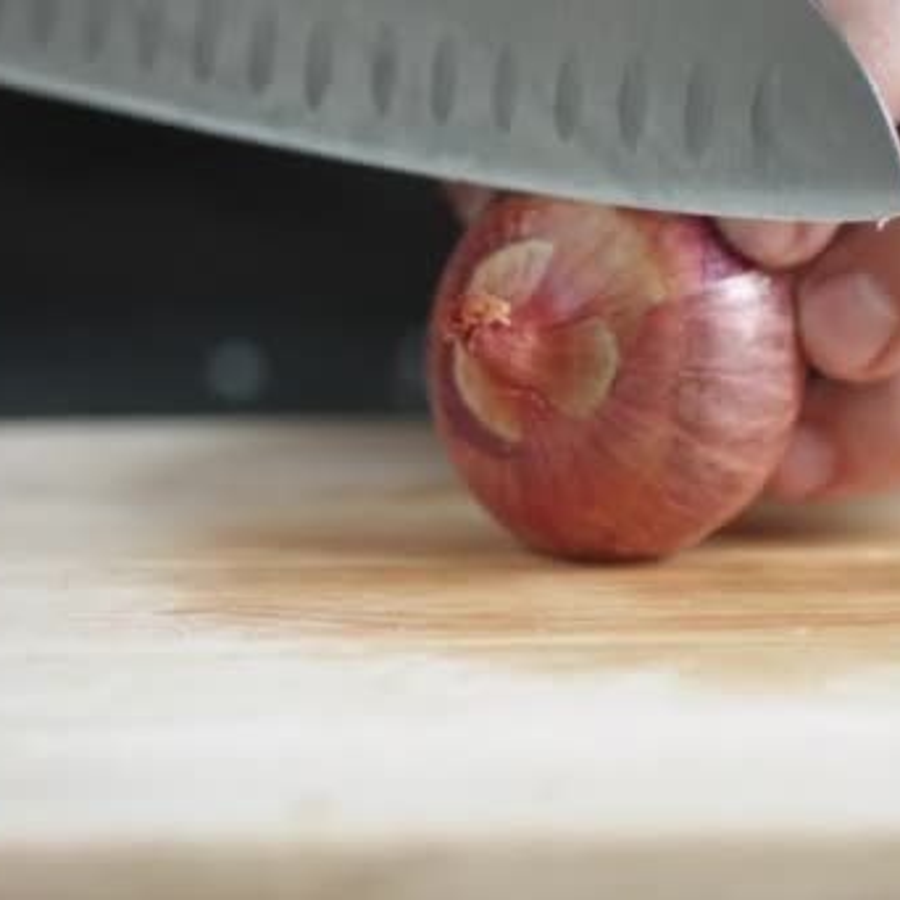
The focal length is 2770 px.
Question: How far off is the red onion at (x=611, y=377) from whoever took this picture?
A: 15 in
B: 29 in
Answer: A

Question: Can you tell how far the point at (x=509, y=677) is from the camera?
A: 60 in
B: 14 in
C: 29 in
D: 7 in
Answer: B

Question: Please give distance of the point at (x=675, y=472) from the point at (x=509, y=677).
A: 2 in
B: 3 in
Answer: A

